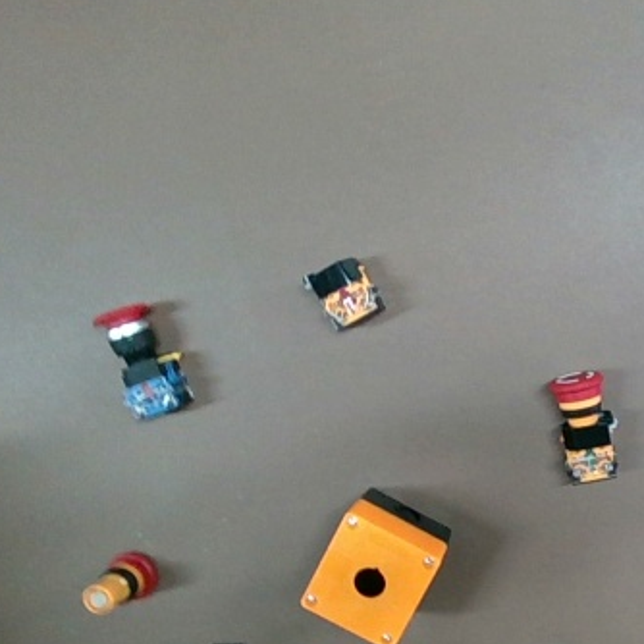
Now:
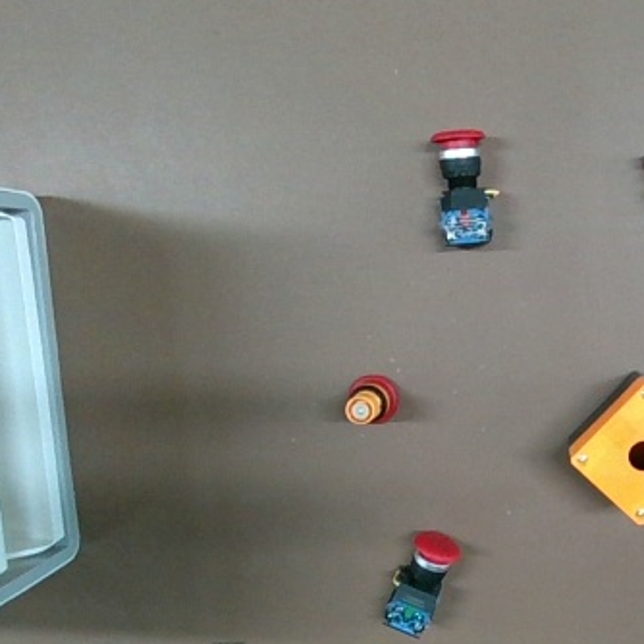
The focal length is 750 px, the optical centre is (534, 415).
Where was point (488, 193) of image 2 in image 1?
[169, 359]
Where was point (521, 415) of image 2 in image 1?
[276, 557]
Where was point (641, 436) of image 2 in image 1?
[359, 565]
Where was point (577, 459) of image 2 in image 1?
[306, 601]
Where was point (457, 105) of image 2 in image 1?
[122, 281]
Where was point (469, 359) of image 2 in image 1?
[209, 516]
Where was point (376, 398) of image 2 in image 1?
[121, 579]
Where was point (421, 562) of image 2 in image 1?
out of view
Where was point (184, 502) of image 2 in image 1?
out of view
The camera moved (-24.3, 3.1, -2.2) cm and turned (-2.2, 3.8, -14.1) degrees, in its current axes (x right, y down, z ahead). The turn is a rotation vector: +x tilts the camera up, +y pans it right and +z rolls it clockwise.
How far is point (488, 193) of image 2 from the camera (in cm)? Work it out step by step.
Same point in image 1: (169, 359)
Lens distortion: small
With the camera's turn undone = (169, 359) rotated by (2.2, -3.8, 14.1) degrees = (133, 231)
Shift in x = 133 - 488 = -355 px
Pixels from centre = 133 - 534 = -401 px
Depth = (focal length · move right - pixels from centre · move ahead) / shift = (750 · (-24.3) - (-401) · (-2.2)) / (-355) = (-18225 - 882.2) / (-355) = -19107.2 / (-355) = 53.8 cm
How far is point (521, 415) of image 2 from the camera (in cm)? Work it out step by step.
Same point in image 1: (276, 557)
Lens distortion: small
With the camera's turn undone = (276, 557) rotated by (2.2, -3.8, 14.1) degrees = (197, 456)
Shift in x = 197 - 521 = -324 px
Pixels from centre = 197 - 534 = -337 px
Depth = (focal length · move right - pixels from centre · move ahead) / shift = (750 · (-24.3) - (-337) · (-2.2)) / (-324) = (-18225 - 741.4) / (-324) = -18966.4 / (-324) = 58.5 cm
